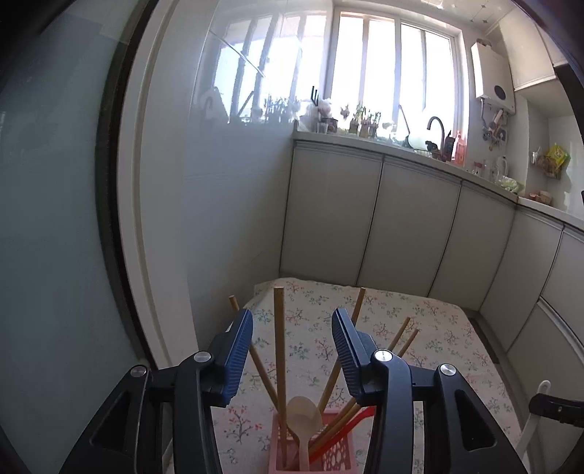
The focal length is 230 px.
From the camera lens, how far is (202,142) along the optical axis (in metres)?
0.36

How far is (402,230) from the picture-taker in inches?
37.46

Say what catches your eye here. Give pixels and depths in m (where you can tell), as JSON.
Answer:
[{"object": "wooden spoon", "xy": [304, 423], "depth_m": 0.167}, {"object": "pink perforated holder", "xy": [329, 458]}, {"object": "glass door", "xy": [55, 237]}]

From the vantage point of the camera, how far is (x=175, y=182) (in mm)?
171

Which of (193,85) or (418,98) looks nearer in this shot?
(193,85)

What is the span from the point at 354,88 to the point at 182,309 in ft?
5.81

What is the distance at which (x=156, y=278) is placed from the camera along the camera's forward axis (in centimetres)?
17.0

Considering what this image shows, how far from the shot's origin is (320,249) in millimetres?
1087

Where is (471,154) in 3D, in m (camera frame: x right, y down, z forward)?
(1.283, -0.730, 1.114)

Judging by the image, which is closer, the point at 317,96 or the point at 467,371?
the point at 467,371

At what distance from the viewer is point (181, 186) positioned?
181 millimetres

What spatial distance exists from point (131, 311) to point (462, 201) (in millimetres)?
1190

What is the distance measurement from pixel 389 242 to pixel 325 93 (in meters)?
1.22

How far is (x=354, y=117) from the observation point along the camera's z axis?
131.3cm

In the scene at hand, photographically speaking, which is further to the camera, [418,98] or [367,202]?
[418,98]

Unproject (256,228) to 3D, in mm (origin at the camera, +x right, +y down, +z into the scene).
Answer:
(-125, -93, 747)

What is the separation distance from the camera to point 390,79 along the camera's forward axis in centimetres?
118.2

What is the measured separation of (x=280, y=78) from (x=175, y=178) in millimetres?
682
